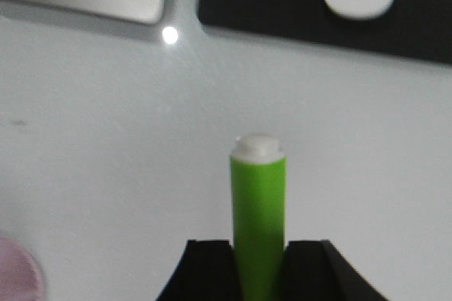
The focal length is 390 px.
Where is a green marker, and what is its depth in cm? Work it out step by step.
Location: (257, 159)
Edge pixels: (234, 250), (283, 250)
Apparent span = 283 − 234 = 49 px
True span ≈ 1.3 cm
Distance = focal length × true span ÷ apparent span = 390 × 1.3 ÷ 49 = 10.3 cm
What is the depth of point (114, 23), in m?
0.31
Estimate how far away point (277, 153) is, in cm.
9.9
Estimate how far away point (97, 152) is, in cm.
29.3
